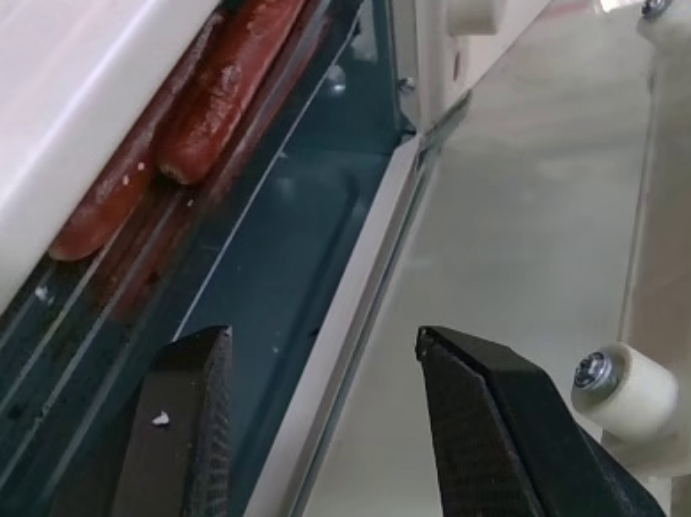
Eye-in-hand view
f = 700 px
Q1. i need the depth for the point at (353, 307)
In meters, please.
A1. about 0.263 meters

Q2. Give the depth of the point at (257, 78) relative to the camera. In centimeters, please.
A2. about 21.4 centimeters

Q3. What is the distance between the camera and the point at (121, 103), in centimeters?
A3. about 9.6 centimeters

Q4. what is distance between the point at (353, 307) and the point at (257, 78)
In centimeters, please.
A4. about 9.3 centimeters

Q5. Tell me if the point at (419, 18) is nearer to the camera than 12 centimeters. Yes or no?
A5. no

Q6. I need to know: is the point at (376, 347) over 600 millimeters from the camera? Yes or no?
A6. no

